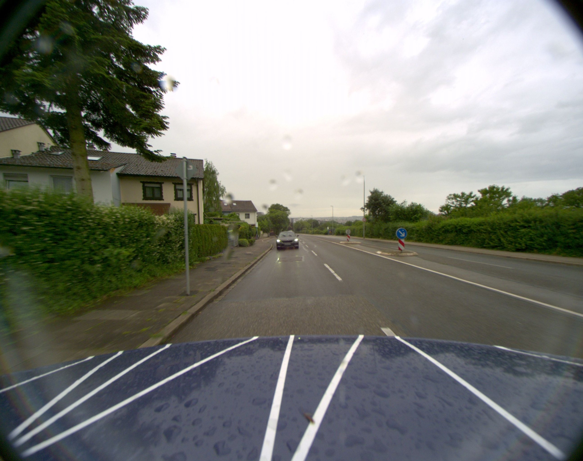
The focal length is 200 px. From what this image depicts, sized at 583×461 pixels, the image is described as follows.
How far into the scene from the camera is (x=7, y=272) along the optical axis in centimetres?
306

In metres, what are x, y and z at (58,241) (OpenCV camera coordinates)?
(-4.20, 0.15, 3.67)

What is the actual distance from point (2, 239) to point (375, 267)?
9.62 meters

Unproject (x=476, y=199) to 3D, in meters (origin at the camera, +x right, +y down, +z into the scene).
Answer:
(21.49, -3.92, 23.93)

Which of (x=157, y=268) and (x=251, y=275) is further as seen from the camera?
(x=251, y=275)

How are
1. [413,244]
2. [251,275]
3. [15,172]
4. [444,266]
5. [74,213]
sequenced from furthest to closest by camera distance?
1. [413,244]
2. [15,172]
3. [444,266]
4. [251,275]
5. [74,213]

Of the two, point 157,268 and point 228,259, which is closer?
point 157,268

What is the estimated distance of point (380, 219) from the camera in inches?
1296

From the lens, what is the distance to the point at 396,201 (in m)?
31.3

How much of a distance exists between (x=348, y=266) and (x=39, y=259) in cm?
862

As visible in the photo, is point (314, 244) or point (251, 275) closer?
point (251, 275)

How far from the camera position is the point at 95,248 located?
421 cm

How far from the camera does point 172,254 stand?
711cm

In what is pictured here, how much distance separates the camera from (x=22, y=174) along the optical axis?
13.1 m

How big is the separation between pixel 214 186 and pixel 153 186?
782 inches

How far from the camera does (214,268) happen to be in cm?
884

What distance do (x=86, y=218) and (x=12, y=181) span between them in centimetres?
1646

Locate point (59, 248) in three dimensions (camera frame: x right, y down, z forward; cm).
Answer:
(-423, 28, 371)

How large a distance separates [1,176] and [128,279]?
54.4ft

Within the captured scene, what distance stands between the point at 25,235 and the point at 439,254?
54.0ft

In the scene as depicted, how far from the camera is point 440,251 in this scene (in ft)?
47.9

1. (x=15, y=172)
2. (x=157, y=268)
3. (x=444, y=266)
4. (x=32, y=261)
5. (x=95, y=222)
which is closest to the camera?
(x=32, y=261)

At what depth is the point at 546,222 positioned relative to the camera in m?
11.0
